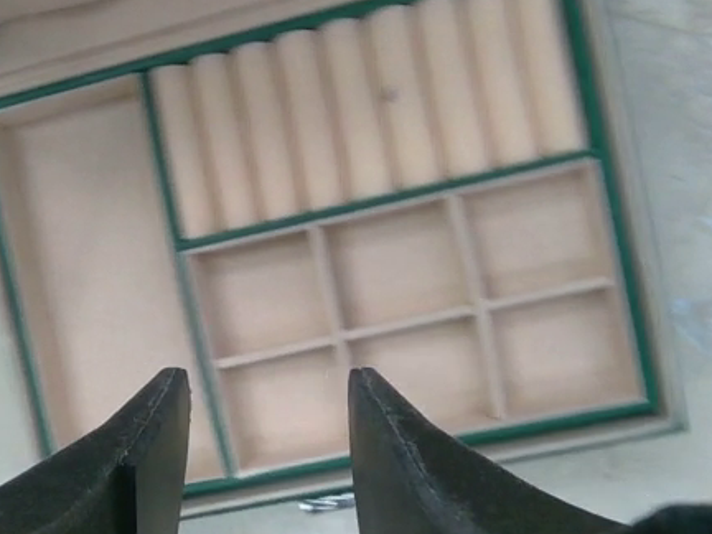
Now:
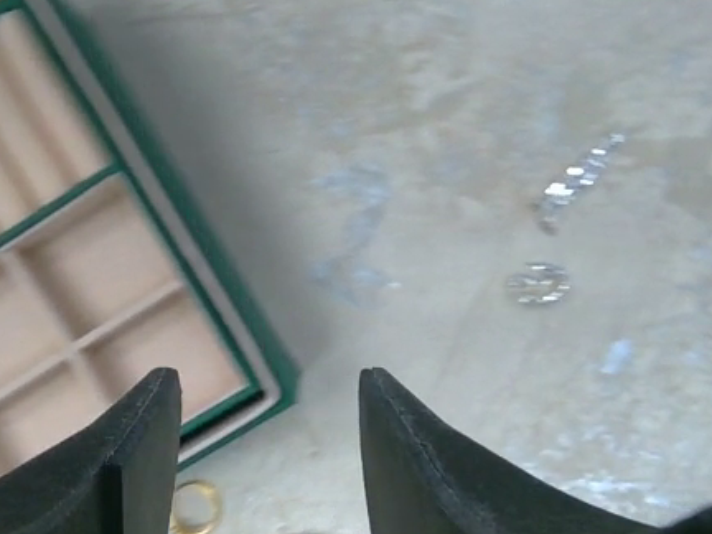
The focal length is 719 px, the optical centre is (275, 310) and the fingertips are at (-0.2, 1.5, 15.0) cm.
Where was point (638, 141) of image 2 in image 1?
out of view
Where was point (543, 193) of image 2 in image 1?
out of view
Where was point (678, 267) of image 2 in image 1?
out of view
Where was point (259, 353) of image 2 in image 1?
[673, 375]
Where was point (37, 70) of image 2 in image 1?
[551, 32]
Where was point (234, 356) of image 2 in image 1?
[642, 369]
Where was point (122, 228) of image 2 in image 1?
[554, 207]
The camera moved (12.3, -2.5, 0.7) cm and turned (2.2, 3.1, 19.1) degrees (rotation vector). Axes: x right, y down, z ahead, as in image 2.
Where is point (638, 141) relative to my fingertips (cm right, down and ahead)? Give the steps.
In image 1: out of view, so can't triangulate
Depth: about 28.1 cm
Right of the camera = (x - centre x) * depth / focal length = (638 - 275) * 28.1 / 719 = 14.2 cm
Down from the camera = (y - centre y) * depth / focal length = (141 - 310) * 28.1 / 719 = -6.6 cm
From the fingertips = (right, down, depth) - fingertips = (14.2, -6.6, 28.1) - (-0.2, 1.5, 15.0) = (14.4, -8.1, 13.1) cm
Would closing now pinch that exact spot? no
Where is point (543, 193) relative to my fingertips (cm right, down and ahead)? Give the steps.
In image 1: out of view, so can't triangulate
Depth: about 28.4 cm
Right of the camera = (x - centre x) * depth / focal length = (543 - 275) * 28.4 / 719 = 10.6 cm
Down from the camera = (y - centre y) * depth / focal length = (193 - 310) * 28.4 / 719 = -4.6 cm
From the fingertips = (right, down, depth) - fingertips = (10.6, -4.6, 28.4) - (-0.2, 1.5, 15.0) = (10.8, -6.1, 13.4) cm
Would closing now pinch that exact spot? no
